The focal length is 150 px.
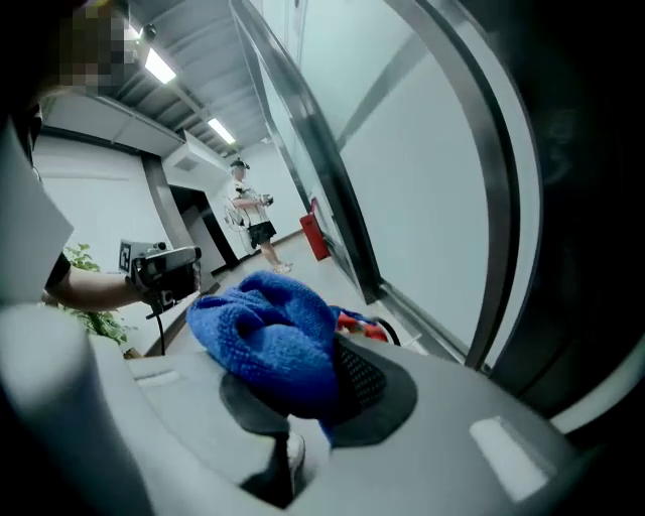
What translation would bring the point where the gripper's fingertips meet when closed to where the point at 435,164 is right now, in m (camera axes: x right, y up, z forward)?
(0.214, 0.222, 0.109)

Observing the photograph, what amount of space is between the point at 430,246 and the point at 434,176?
171 millimetres

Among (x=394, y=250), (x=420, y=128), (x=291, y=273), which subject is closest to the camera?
(x=420, y=128)

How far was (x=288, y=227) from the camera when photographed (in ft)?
15.864

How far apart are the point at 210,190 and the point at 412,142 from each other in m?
5.736

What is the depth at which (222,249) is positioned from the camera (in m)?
4.349

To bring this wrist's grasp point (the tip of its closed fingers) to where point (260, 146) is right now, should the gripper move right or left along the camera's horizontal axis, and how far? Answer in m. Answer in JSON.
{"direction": "left", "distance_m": 1.939}

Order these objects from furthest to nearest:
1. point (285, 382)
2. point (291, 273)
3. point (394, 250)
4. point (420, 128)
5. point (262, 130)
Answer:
point (262, 130) > point (291, 273) > point (394, 250) > point (420, 128) > point (285, 382)

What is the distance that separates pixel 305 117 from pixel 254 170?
4.598 meters

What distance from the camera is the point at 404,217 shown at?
389mm

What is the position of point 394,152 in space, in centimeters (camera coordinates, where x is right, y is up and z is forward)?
(17.1, 24.9, 30.1)

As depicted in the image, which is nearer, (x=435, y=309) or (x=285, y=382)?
(x=285, y=382)

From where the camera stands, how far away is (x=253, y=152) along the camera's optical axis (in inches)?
157.75

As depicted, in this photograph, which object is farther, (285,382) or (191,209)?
(191,209)

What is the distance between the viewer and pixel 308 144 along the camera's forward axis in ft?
2.251

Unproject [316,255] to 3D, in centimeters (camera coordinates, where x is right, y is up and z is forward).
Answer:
(-8.3, 2.3, 216.8)

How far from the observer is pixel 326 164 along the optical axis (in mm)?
737

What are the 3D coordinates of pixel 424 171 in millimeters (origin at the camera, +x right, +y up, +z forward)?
(206, 172, 249)

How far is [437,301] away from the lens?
14.89 inches

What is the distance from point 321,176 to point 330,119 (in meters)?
0.303

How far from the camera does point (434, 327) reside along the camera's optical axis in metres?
0.438

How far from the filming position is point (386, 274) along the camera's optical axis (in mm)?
694

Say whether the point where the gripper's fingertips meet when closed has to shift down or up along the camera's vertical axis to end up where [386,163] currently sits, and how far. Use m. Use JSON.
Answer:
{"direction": "up", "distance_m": 0.302}

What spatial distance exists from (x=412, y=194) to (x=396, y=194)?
6.4 centimetres

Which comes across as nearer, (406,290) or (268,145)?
(406,290)

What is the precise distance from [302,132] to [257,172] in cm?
454.2

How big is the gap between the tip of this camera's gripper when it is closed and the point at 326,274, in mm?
1624
